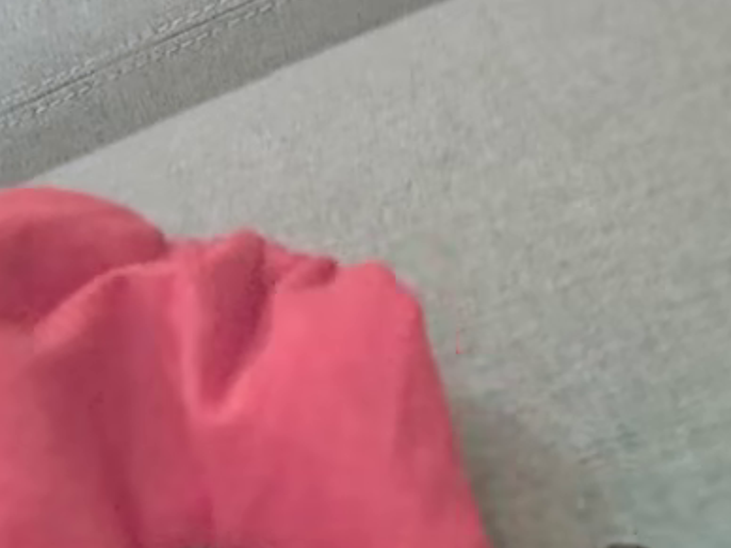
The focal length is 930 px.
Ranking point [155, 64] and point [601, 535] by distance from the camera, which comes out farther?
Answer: Point [155, 64], I'd say.
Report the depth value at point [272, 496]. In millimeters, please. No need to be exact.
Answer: The camera is 97 mm from point [272, 496].
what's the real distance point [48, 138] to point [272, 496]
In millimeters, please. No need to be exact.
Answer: I get 336 mm.
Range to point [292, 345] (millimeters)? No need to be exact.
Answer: Around 106 mm.
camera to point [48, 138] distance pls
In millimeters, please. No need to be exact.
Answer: The depth is 402 mm.
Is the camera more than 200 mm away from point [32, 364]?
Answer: no
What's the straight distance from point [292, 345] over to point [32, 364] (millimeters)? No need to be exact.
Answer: It comes to 29 mm.
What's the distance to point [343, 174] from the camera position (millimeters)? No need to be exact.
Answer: That's 193 mm.
